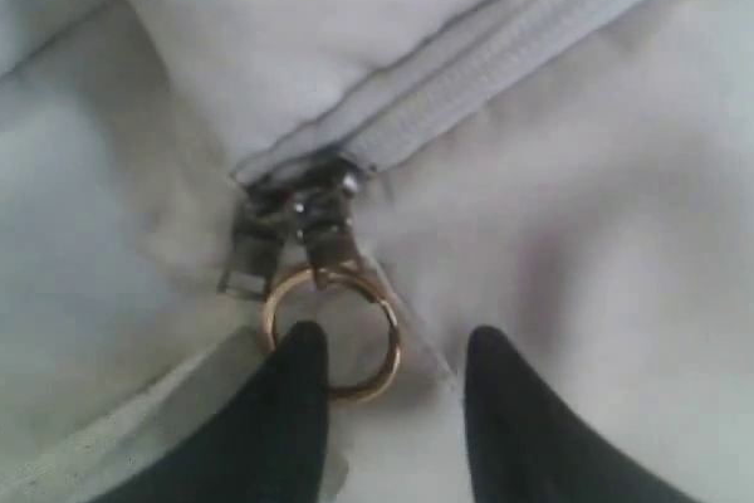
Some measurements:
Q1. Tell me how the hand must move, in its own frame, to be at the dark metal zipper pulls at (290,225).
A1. 22 mm left, then 21 mm up, then 24 mm forward

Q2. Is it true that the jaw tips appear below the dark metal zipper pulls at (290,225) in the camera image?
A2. yes

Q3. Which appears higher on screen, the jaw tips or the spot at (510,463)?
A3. the jaw tips

